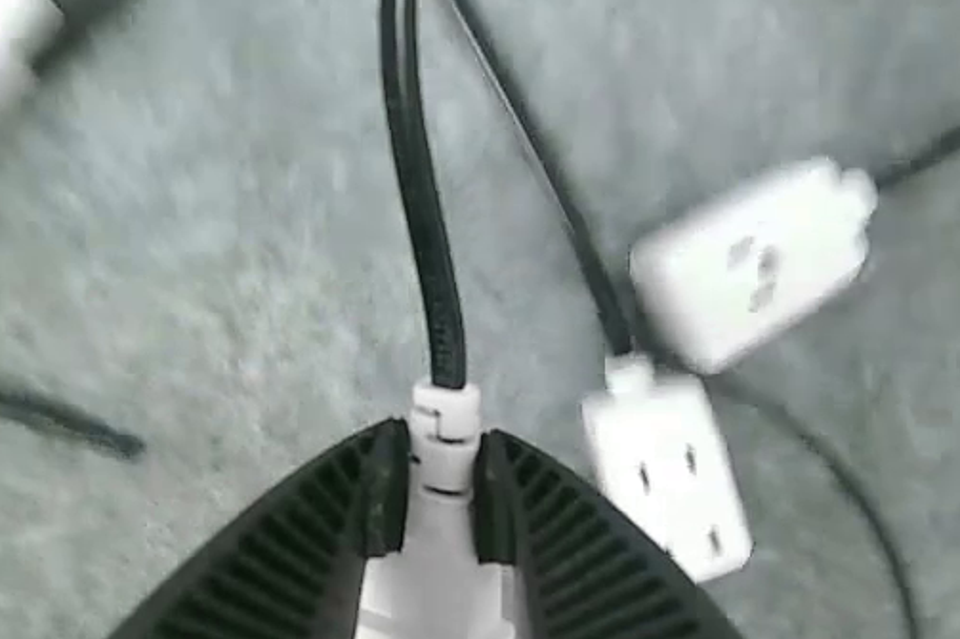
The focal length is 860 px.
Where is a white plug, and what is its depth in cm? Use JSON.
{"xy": [735, 273], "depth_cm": 19.7}
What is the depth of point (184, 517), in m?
0.216
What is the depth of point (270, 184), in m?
0.202
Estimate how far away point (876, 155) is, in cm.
21.8
